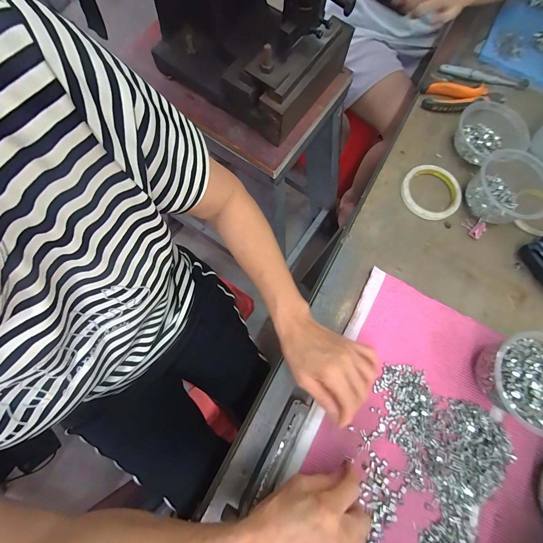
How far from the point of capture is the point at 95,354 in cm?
28.0

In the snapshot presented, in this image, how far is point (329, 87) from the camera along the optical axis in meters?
0.53

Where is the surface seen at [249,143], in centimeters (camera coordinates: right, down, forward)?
(-4.1, -24.2, 49.4)

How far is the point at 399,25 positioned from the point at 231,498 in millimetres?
997

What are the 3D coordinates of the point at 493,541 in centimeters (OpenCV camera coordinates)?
(26.8, 32.6, 31.4)

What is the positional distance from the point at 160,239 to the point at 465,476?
0.47 meters

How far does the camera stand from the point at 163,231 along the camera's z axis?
0.893 feet

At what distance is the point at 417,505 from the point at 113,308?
0.43 meters

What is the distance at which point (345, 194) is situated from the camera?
1021 millimetres

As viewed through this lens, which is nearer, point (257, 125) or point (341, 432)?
point (341, 432)

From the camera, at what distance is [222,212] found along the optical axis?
0.35 m

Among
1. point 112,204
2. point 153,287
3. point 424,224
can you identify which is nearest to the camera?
point 112,204

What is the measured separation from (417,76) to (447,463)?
930 millimetres

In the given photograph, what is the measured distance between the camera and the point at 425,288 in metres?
0.40

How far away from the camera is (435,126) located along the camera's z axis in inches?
18.75

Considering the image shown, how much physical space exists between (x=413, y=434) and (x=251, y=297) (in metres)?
0.79

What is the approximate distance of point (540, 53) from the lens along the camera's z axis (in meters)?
0.52

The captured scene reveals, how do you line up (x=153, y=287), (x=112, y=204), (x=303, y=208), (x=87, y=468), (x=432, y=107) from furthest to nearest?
(x=303, y=208) > (x=87, y=468) > (x=432, y=107) > (x=153, y=287) > (x=112, y=204)

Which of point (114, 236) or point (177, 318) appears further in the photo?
point (177, 318)

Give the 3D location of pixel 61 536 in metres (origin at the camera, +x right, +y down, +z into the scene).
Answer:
(-0.193, 0.244, 0.240)

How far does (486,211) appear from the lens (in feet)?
1.39

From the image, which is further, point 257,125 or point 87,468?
point 87,468

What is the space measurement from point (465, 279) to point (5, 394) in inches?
22.20
